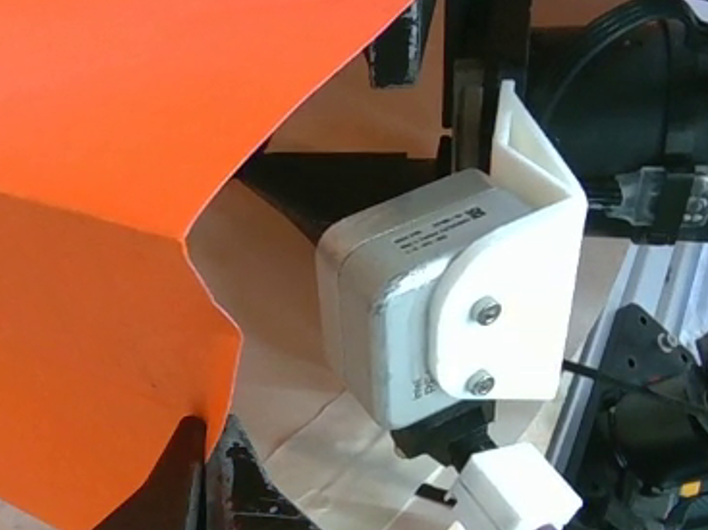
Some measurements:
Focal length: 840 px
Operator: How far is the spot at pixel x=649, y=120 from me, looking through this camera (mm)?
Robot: The z-distance from the camera to the spot at pixel x=649, y=120 is 220 millimetres.
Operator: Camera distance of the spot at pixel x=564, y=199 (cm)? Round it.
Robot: From the viewpoint of this photo, the spot at pixel x=564, y=199 is 17 centimetres away.
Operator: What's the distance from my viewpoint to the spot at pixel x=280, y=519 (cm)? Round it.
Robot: The z-distance from the camera to the spot at pixel x=280, y=519 is 10 centimetres.
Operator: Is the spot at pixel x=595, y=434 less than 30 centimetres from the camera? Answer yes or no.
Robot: No
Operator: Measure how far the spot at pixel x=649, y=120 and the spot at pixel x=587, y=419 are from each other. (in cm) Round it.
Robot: The distance from the spot at pixel x=649, y=120 to the spot at pixel x=587, y=419 is 34 centimetres.
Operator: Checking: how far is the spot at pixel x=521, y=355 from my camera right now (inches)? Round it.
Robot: The camera sees the spot at pixel x=521, y=355 at a depth of 7 inches.
